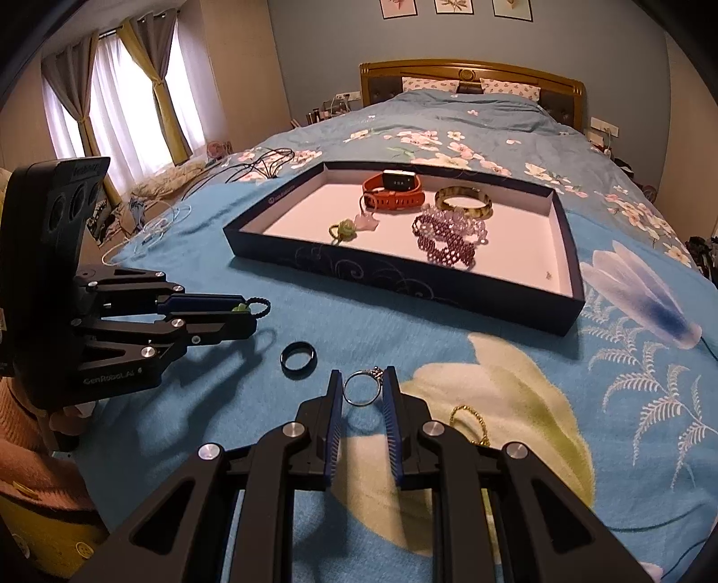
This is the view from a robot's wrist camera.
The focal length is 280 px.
Input: Who is nearer to the camera, the surface at (422, 167) or the surface at (229, 474)?
Output: The surface at (229, 474)
Input: From this vantage point, how far off is the surface at (398, 276) in centimetres?
Output: 17.6 centimeters
Input: closer one? the surface at (564, 216) / the surface at (350, 528)
Output: The surface at (350, 528)
Input: Which is the more distant of the surface at (317, 208) and the surface at (409, 367)?
Output: The surface at (317, 208)
Input: Give an estimate of the distance between the surface at (422, 167) and the surface at (229, 474). (in centimetres)
Output: 33.0 centimeters
